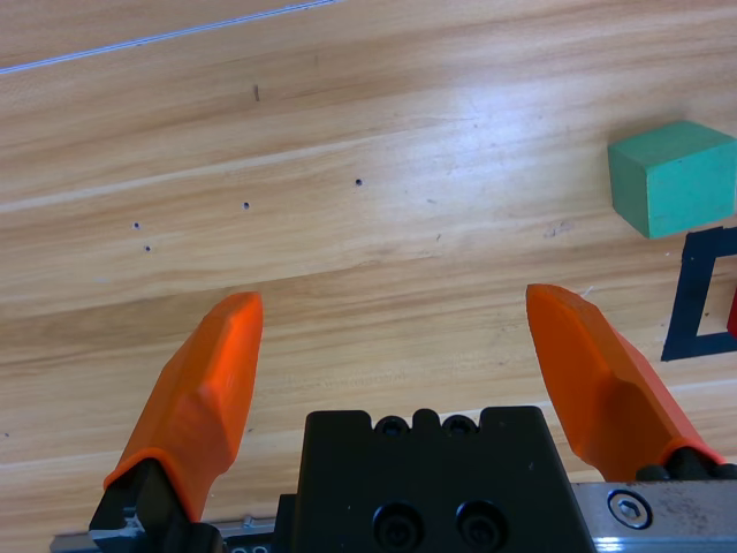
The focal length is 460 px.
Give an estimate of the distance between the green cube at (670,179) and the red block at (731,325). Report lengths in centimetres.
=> 15.8 centimetres
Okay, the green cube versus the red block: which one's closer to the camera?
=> the green cube
